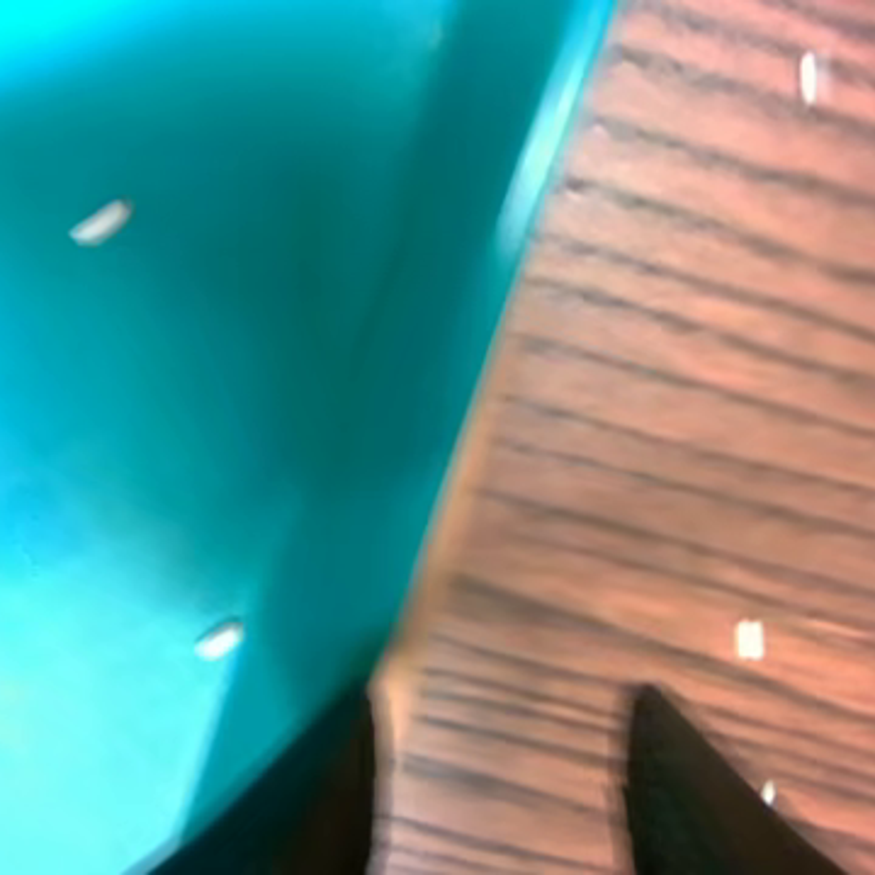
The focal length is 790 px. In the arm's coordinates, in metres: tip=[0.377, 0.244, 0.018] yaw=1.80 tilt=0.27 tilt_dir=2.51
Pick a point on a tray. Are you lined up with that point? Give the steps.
Tray: at (300, 523)
Where the gripper would land: (467, 636)
Offset right in the image ≈ -0.022 m
Offset up in the image ≈ 0.020 m
Image right, in the arm's axes = (cos(yaw), sin(yaw)) = (cos(1.80), sin(1.80)) = (-0.227, 0.974)
Image up, in the arm's axes = (-sin(yaw), cos(yaw)) = (-0.974, -0.227)
Move = offset right × image right + offset up × image up = -0.022 × (-0.227, 0.974) + 0.020 × (-0.974, -0.227) = (-0.014, -0.026) m
New position = tip + move = (0.377, 0.244) + (-0.014, -0.026) = (0.363, 0.218) m
Distance to move = √((-0.014)² + (-0.026)²) = 0.030 m
Lined up (within 0.02 m)? 0.030 ≥ 0.02, so no
